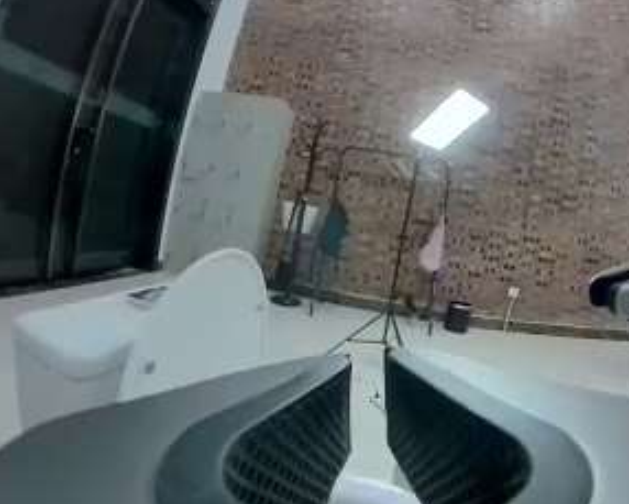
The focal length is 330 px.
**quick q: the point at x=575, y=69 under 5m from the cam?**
Yes.

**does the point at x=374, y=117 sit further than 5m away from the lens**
No.

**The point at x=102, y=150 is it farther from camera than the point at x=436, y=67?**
No.

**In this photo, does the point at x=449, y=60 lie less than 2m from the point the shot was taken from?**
No.

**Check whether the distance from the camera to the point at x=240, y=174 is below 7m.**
Yes.

